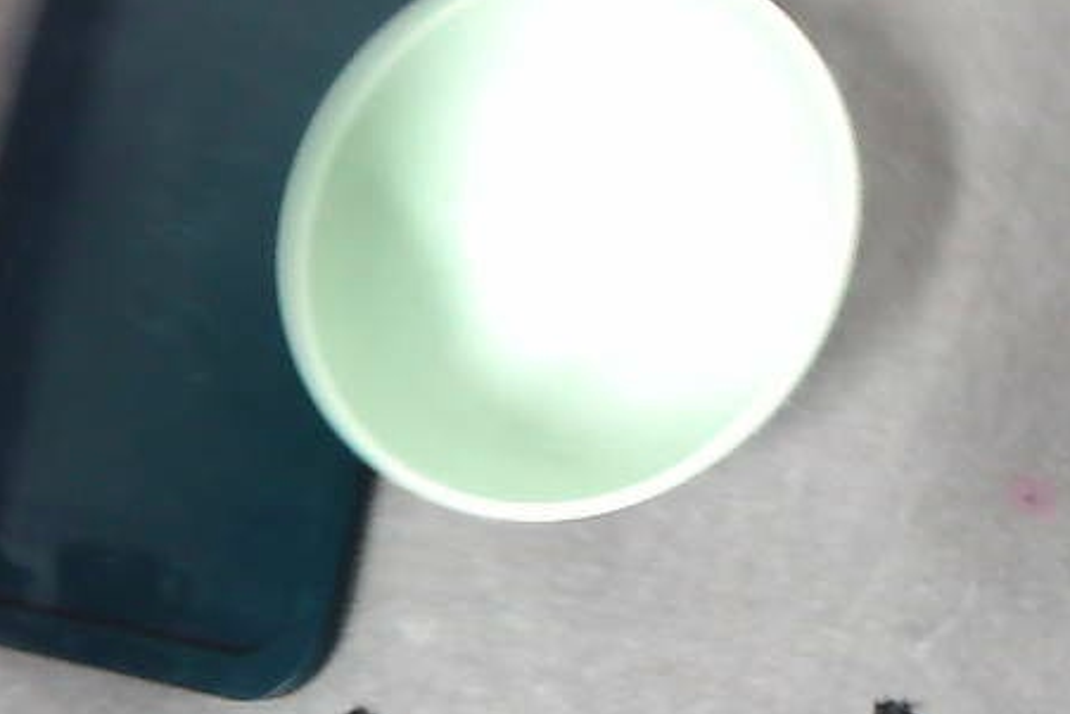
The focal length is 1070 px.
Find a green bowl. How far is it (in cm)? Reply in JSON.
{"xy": [570, 219], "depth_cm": 30.7}
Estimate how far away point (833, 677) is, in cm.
26.7
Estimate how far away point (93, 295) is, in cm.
33.8
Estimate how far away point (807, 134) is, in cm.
25.5
